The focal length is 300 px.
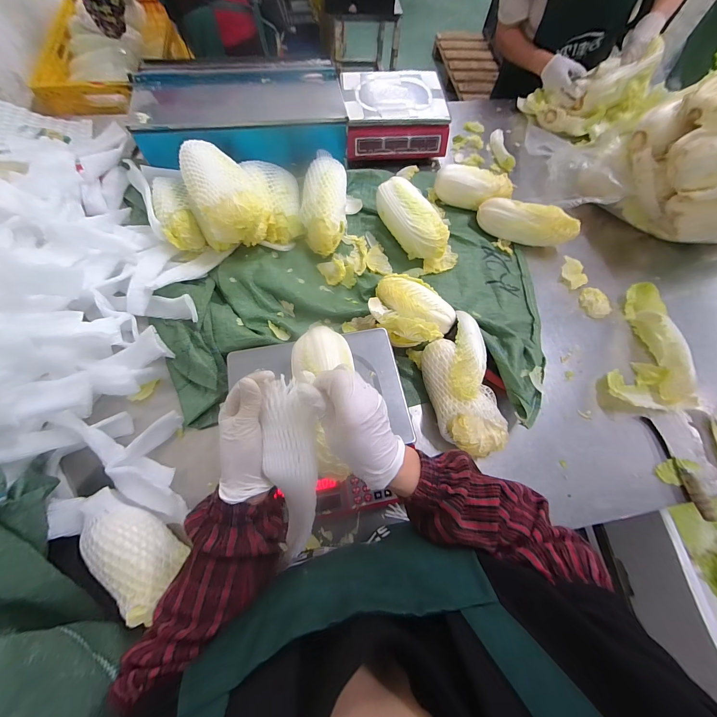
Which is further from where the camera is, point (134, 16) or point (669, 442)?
point (134, 16)

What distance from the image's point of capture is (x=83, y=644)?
39.1cm

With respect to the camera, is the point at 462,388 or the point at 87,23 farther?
the point at 87,23

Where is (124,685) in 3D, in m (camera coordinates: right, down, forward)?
(-0.215, 0.301, 0.277)

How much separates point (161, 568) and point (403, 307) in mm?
607

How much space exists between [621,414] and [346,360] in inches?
24.69

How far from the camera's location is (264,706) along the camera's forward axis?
18.4cm

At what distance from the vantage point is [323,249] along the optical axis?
71.9 centimetres

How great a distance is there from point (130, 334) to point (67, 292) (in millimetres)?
115

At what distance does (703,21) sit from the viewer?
1587 millimetres

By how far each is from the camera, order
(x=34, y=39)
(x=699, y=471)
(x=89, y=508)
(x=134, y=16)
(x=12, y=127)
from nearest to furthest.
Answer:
(x=89, y=508), (x=699, y=471), (x=12, y=127), (x=34, y=39), (x=134, y=16)

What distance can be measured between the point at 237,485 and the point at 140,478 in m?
0.313

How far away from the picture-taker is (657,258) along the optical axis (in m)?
0.893

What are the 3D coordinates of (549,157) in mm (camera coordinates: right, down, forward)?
(568, -596, 895)

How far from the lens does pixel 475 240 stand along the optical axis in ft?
2.598

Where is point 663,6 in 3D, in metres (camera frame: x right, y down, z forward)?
(0.909, -1.050, 0.898)

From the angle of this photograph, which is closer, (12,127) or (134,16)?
(12,127)

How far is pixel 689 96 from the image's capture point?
66.7 cm

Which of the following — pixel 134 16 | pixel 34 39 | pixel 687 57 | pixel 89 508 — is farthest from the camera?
pixel 687 57

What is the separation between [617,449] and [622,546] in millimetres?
322

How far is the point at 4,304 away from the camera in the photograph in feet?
1.711

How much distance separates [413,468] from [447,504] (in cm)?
4.5

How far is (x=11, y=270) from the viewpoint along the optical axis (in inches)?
18.98
